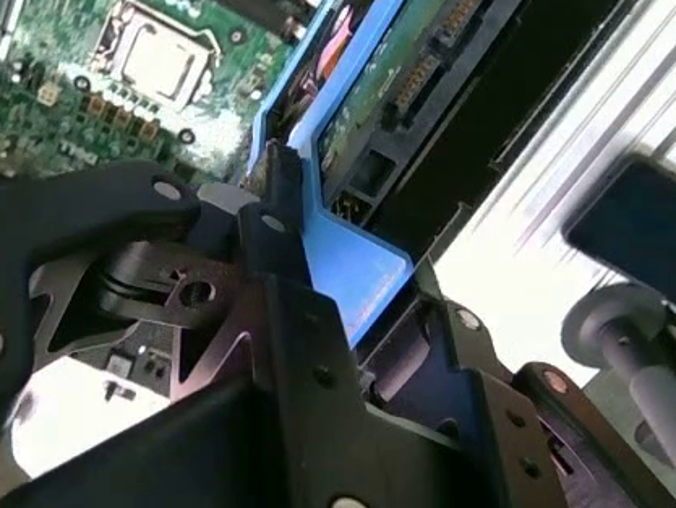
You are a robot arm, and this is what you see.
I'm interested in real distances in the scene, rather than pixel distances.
**Question:** Calculate the distance from pixel column 258, row 461 to pixel column 141, row 245.
**Answer:** ~43 millimeters

**Question:** distance camera pixel column 28, row 202
**Answer:** ~86 millimeters

**Question:** Tell me how far into the scene pixel column 70, row 77 sits, measured from the camera.
**Answer:** ~401 millimeters

**Question:** What's the z-distance of pixel column 623, row 476 from the camera?
**Answer:** ~103 millimeters

**Question:** Pixel column 73, row 0 or pixel column 141, row 245, farther from camera?
**Answer:** pixel column 73, row 0

**Question:** Which of pixel column 383, row 179 and pixel column 258, row 461 is the camera farther from?
**Answer:** pixel column 383, row 179

**Question:** what's the real distance pixel column 28, row 202 to pixel column 70, row 77
**Answer:** ~357 millimeters

